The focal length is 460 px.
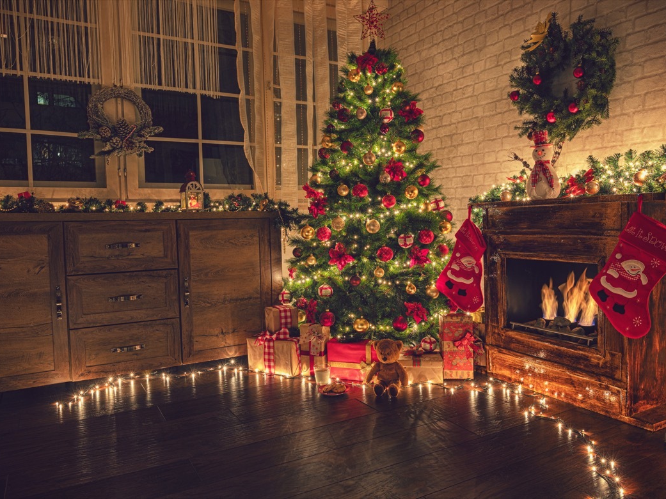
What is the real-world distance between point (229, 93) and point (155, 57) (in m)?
0.60

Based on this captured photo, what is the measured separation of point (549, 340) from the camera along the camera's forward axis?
96.5 inches

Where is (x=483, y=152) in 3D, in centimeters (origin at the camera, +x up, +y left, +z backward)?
(73, -114, -347)

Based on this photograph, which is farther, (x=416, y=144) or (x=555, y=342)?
(x=416, y=144)

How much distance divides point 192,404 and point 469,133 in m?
2.76

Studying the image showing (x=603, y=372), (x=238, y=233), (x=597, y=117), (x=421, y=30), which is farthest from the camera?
(x=421, y=30)

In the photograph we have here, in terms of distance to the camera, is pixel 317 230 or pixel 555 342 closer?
pixel 555 342

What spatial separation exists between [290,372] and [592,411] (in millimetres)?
1645

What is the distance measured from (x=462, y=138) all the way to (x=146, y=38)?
8.27ft

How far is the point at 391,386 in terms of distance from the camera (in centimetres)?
245

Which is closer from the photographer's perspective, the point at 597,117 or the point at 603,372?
the point at 603,372

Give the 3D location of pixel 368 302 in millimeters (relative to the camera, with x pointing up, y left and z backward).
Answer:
(-341, -230, -2965)

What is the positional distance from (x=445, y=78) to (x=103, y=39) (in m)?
2.62

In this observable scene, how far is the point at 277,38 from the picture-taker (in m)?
3.80

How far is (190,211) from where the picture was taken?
10.1 ft

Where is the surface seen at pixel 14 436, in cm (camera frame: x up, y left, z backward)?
(-87, 148, -216)

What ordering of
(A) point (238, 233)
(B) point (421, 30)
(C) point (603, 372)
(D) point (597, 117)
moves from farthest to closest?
(B) point (421, 30), (A) point (238, 233), (D) point (597, 117), (C) point (603, 372)

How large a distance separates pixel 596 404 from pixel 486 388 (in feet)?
1.83

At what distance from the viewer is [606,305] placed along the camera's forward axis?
2092mm

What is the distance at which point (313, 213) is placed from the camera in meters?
2.98

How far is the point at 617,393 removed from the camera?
2.13 metres

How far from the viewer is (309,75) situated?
3935 mm

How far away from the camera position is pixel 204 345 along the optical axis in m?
3.07
